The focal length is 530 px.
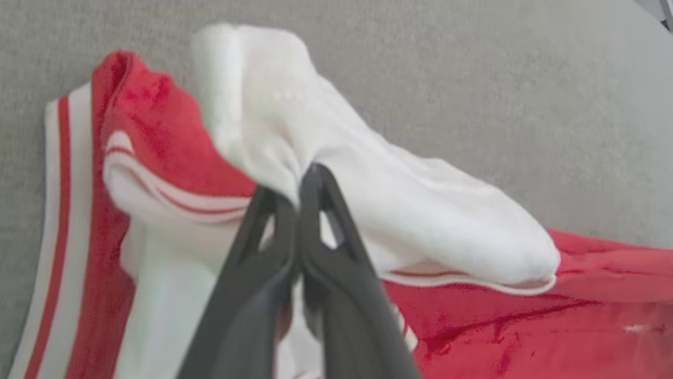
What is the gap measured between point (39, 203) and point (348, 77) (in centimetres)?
16.0

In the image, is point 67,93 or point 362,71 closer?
point 67,93

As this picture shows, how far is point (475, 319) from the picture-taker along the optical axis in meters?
0.294

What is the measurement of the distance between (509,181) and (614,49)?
10.24 inches

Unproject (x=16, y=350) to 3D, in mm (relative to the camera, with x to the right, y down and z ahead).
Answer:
(-102, 52, 161)

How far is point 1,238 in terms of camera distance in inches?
6.34

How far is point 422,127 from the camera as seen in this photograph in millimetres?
297

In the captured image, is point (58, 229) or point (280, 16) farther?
point (280, 16)

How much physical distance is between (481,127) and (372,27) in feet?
0.309

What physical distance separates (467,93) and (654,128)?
275 mm

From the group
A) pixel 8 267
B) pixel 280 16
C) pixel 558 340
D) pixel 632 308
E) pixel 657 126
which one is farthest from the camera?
pixel 657 126

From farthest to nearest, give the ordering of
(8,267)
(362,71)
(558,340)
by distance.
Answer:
(558,340) > (362,71) > (8,267)

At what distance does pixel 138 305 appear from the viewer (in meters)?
0.164

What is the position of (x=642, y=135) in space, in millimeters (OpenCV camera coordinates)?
(266, -49, 485)

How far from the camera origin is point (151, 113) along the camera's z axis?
184 millimetres

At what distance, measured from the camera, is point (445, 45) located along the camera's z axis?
330 mm

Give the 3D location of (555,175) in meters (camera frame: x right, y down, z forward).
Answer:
(0.147, -0.011, 0.373)

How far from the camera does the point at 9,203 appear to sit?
16.4cm

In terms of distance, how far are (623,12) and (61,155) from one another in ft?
1.902

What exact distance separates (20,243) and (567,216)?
327 mm

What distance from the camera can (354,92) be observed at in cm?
27.0

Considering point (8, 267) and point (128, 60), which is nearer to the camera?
point (8, 267)

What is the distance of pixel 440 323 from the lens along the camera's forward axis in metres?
0.278
